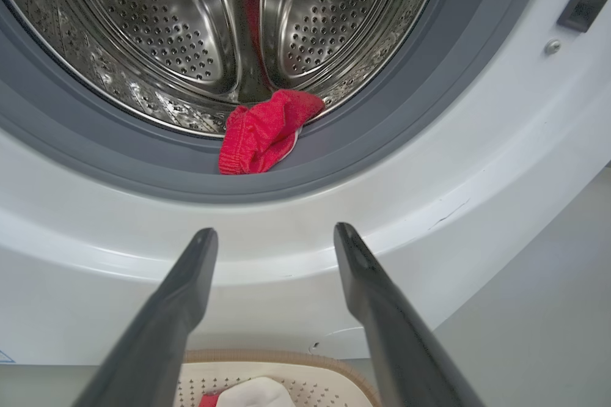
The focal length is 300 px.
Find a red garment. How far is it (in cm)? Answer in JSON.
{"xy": [264, 131], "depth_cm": 20.3}
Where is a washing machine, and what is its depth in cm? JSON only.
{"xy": [16, 242], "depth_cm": 19.5}
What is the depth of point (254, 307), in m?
0.274
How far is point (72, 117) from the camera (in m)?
0.174
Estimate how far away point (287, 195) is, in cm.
21.3
